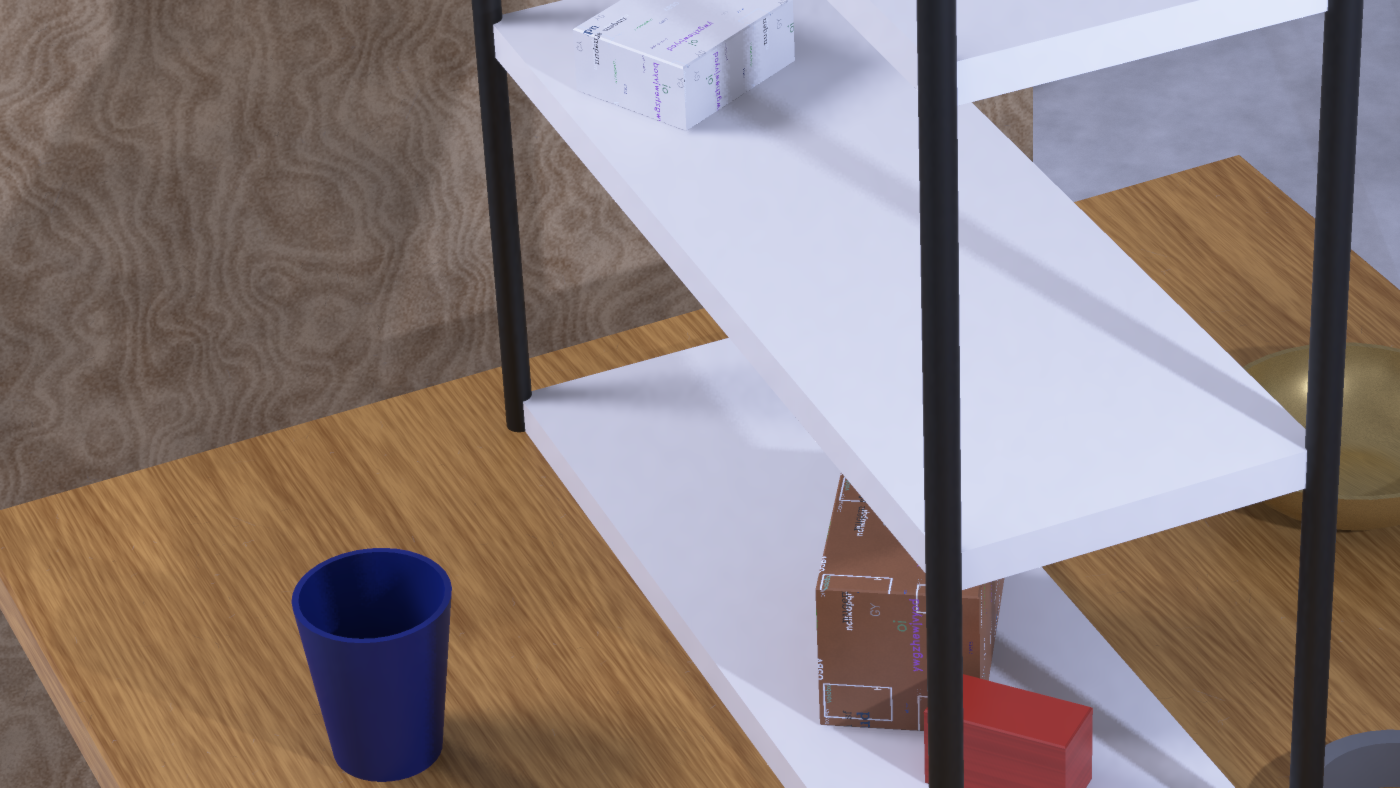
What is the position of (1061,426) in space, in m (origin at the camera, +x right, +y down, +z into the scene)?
(0.141, 0.013, 1.613)

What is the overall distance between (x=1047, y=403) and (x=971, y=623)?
161 mm

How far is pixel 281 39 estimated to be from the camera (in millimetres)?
2227

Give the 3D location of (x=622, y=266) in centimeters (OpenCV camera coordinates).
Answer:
(-4.5, -7.4, 240.0)

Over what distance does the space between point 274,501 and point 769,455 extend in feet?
0.784

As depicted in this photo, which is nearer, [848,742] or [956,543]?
[956,543]

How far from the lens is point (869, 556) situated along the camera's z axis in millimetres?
1776

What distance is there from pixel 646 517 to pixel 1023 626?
0.638 feet

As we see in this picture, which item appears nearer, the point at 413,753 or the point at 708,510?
the point at 413,753

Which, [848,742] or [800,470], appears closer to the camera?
[848,742]

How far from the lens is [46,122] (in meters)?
2.190

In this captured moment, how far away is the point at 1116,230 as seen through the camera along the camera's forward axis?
2.166 metres

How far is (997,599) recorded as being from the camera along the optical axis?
1.848 m

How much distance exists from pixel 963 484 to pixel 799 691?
263 mm

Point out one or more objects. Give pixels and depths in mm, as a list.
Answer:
- box [682, 54]: 1809 mm
- cup [378, 657]: 1760 mm

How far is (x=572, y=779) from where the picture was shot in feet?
5.919

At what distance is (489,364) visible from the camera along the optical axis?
2394 mm

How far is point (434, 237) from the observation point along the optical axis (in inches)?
91.86
